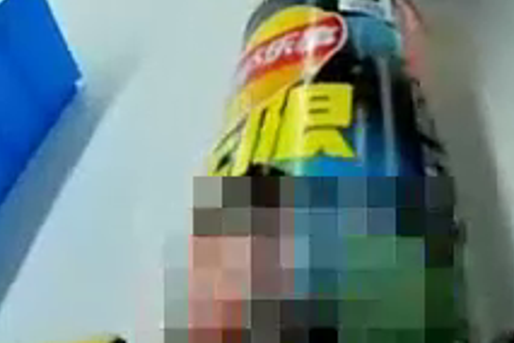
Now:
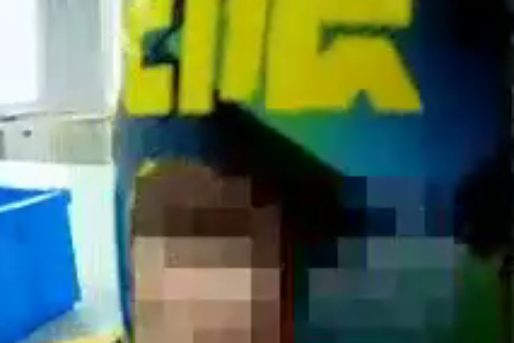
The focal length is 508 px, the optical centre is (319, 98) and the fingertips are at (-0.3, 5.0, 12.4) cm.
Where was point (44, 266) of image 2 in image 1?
[36, 58]
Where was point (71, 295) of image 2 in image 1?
[70, 76]
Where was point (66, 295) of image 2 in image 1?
[65, 78]
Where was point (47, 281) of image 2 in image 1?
[42, 73]
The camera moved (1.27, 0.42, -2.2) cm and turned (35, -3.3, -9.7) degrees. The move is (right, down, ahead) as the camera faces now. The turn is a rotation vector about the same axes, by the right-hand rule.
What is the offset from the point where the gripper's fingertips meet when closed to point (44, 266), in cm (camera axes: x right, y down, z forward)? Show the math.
Same point in image 1: (36, 58)
Lens distortion: too large to triangulate
Estimated depth ≈ 24.5 cm
Right of the camera ≈ -15.5 cm
Down from the camera ≈ 9.5 cm
From the fingertips = (right, down, depth) - fingertips = (-15.5, 9.5, 24.5) - (-0.3, 5.0, 12.4) = (-15.2, 4.5, 12.1) cm
If I closed now, would that point be between the fingertips? no
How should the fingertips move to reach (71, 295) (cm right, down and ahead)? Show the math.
Same point in image 1: (70, 76)
Lens distortion: too large to triangulate
Estimated depth ≈ 26.8 cm
Right of the camera ≈ -15.3 cm
Down from the camera ≈ 12.1 cm
From the fingertips = (right, down, depth) - fingertips = (-15.3, 12.1, 26.8) - (-0.3, 5.0, 12.4) = (-15.0, 7.1, 14.4) cm
If I closed now, would that point be between the fingertips? no
